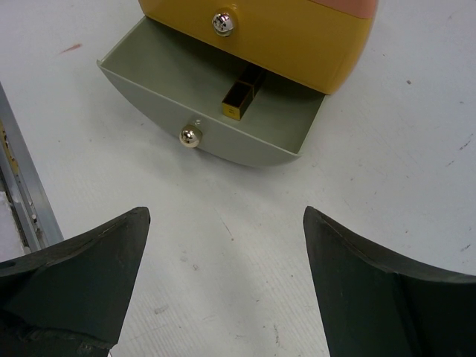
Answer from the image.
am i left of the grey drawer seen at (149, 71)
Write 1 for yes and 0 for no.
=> 0
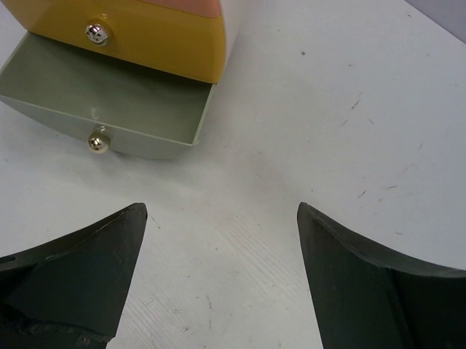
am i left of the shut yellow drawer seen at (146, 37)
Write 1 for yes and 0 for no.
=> 0
